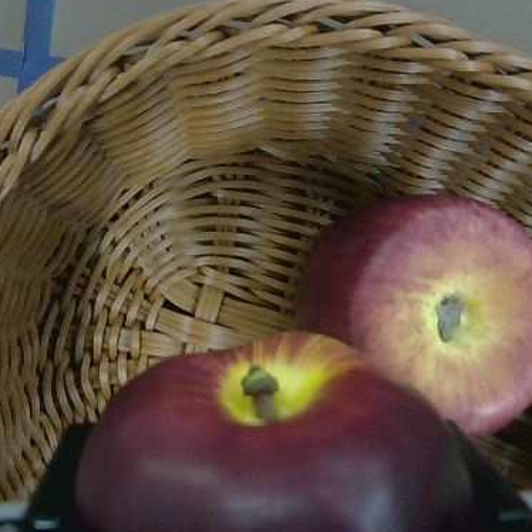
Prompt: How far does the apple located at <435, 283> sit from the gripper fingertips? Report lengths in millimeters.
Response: 68

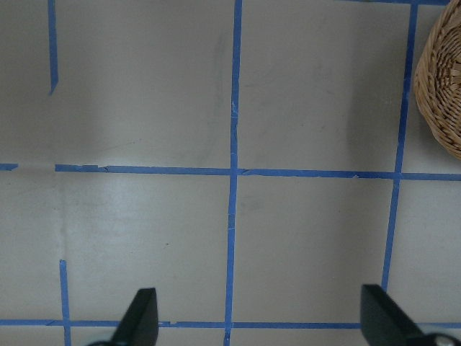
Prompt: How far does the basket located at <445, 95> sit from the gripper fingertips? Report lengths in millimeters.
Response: 432

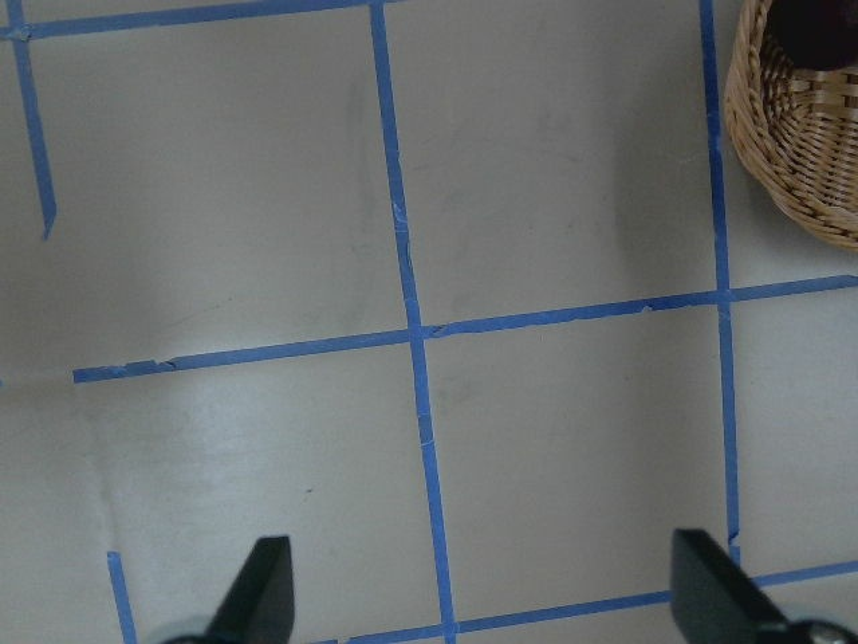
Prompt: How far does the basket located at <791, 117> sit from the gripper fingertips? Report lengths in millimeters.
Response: 429

